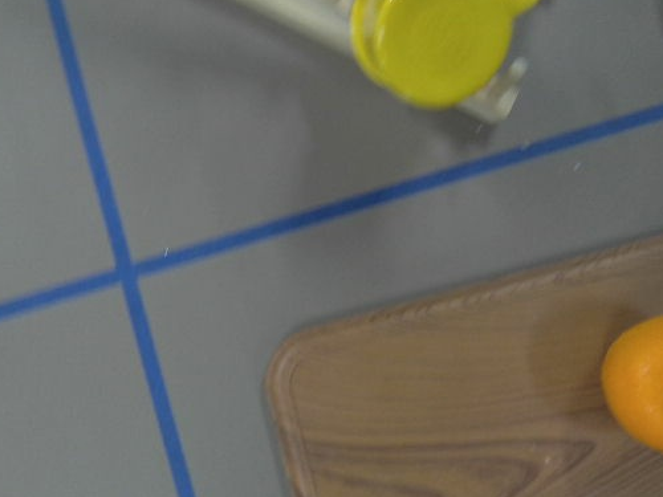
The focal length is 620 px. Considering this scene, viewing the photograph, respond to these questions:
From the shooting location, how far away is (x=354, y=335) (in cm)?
39.1

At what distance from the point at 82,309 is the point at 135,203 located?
0.250 ft

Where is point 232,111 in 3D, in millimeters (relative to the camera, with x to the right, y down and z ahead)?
(-66, -91, 409)

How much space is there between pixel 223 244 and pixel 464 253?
0.520 ft

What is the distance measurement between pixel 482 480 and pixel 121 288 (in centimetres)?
25.5

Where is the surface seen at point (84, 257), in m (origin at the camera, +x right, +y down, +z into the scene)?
(-0.160, 0.006, 0.391)

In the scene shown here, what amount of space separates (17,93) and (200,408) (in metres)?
0.242

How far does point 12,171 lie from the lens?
1.295 ft

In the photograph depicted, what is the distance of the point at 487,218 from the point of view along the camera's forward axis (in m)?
0.414

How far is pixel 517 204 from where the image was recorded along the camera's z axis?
41.7 cm

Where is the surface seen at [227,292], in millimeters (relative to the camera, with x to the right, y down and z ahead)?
(-67, 28, 396)

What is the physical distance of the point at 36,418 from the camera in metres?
0.377

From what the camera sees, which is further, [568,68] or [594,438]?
[568,68]

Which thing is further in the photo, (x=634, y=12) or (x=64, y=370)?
(x=634, y=12)

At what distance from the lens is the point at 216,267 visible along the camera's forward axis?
0.397 m

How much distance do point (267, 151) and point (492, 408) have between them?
21.8 cm

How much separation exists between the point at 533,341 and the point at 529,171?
0.113m

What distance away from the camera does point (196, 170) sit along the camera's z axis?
404mm

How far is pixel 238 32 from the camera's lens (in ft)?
1.364

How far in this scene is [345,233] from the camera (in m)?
0.406
